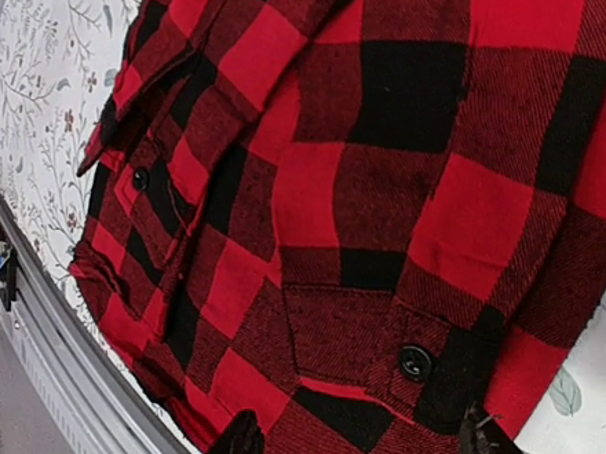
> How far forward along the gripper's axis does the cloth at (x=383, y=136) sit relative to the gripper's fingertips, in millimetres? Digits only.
82
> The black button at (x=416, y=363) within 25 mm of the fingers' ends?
No
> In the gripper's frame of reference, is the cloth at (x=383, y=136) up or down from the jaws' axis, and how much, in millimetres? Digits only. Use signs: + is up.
38
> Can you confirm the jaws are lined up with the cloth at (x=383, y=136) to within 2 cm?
No
